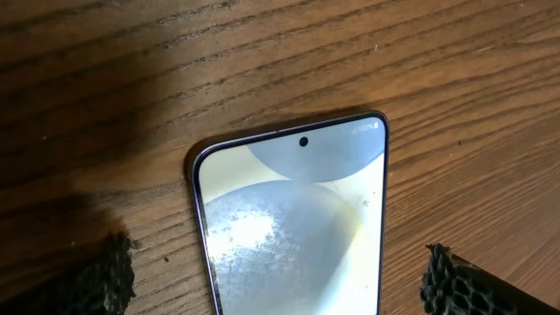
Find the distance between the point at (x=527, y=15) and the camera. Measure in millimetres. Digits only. 153
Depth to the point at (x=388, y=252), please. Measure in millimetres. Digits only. 158
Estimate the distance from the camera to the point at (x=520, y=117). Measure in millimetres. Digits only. 178
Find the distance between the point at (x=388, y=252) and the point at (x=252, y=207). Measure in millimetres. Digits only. 88
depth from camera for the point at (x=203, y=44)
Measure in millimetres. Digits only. 89
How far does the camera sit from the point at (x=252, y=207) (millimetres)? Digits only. 105
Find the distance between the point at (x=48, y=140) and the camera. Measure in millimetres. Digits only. 79
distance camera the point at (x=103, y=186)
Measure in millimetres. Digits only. 88
